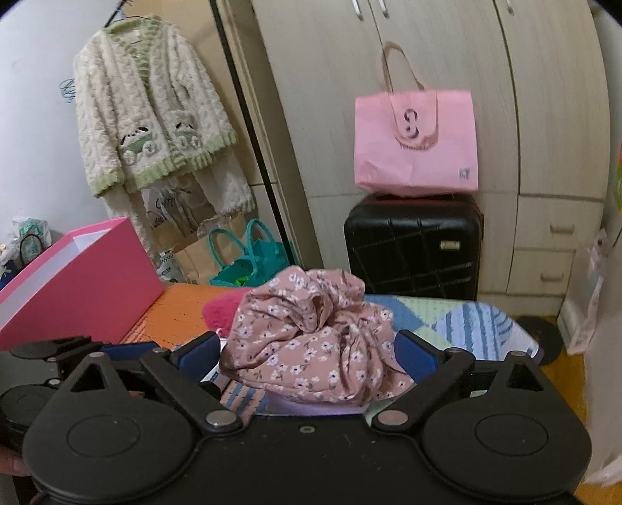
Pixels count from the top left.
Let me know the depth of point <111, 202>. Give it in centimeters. 74.6 centimeters.
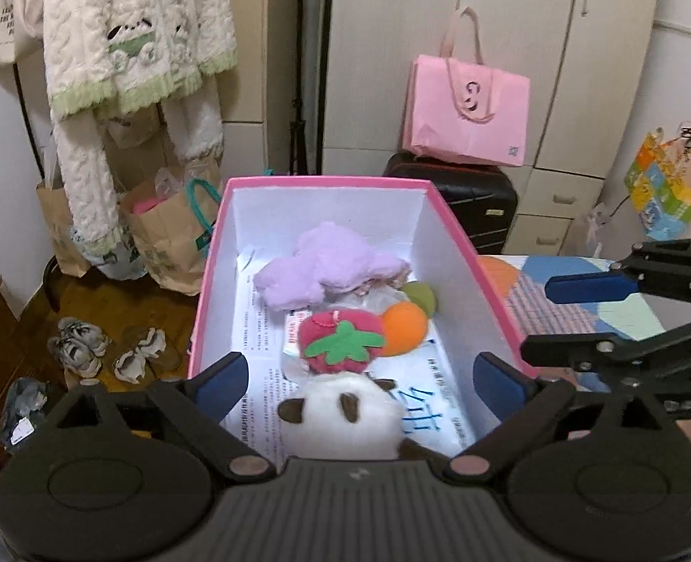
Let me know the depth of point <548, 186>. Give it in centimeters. 110.6 centimeters.
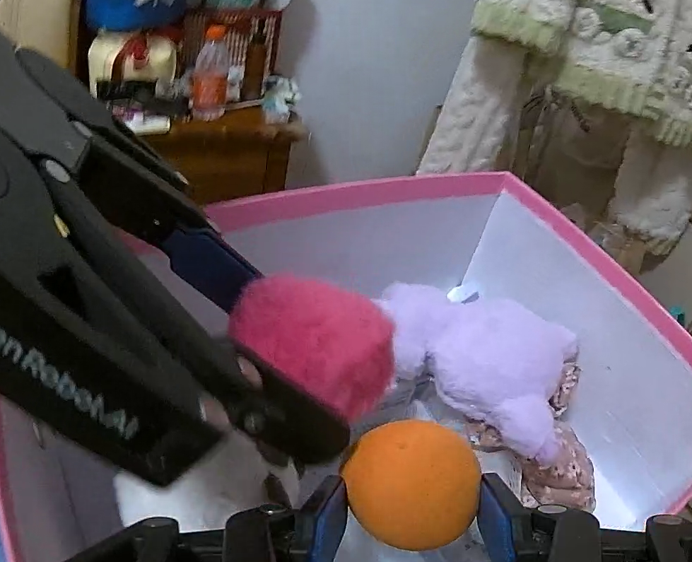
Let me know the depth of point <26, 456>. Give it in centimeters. 14.2 centimeters.
